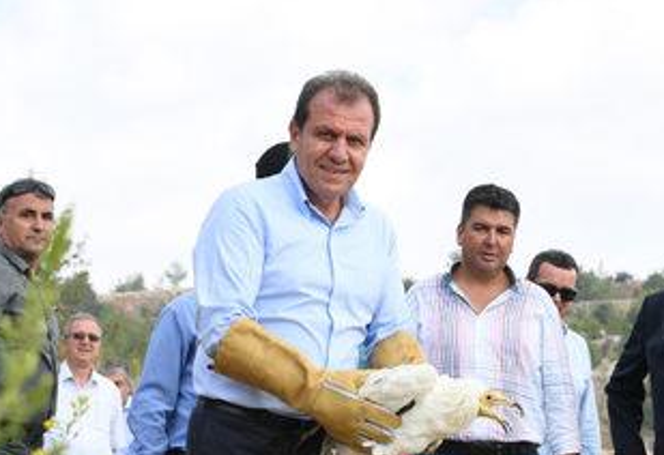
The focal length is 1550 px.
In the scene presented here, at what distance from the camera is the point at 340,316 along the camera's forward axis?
4471 millimetres

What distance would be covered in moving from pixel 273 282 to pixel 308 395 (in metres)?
0.49

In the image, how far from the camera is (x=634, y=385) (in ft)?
21.9

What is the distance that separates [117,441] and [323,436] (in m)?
5.00

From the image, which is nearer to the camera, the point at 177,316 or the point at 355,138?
the point at 355,138

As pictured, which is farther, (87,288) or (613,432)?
(87,288)

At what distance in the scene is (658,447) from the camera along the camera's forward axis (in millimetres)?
6152

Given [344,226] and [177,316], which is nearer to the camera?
[344,226]

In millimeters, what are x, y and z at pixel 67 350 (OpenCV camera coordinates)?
(-1506, 706, 8915)

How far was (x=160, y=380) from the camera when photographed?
20.5ft

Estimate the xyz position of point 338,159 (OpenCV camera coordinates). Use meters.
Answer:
(0.02, -0.19, 4.41)

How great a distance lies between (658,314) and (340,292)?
2223mm

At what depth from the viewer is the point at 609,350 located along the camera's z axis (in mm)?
74358

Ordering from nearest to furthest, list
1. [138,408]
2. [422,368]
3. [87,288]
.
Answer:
[422,368] → [138,408] → [87,288]

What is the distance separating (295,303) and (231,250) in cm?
25

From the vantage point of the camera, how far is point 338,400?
3998 mm

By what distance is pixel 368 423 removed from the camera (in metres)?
4.02

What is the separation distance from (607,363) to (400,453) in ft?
239

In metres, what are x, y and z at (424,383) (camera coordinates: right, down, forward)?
(0.24, 0.40, 4.00)

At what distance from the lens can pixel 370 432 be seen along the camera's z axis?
4032mm

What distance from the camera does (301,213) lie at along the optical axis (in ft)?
14.7

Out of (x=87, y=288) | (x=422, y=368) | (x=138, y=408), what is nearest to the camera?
(x=422, y=368)

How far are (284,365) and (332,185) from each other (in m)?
0.64
